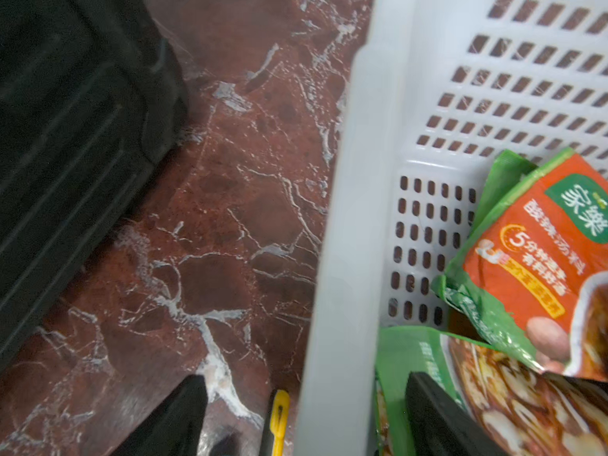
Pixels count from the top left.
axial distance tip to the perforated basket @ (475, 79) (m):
0.089
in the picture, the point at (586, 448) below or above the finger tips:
below
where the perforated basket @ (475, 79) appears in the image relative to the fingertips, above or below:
above
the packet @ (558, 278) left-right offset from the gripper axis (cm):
right by 12.3
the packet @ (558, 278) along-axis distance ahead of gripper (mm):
43
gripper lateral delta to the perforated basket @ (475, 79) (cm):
right by 8.5
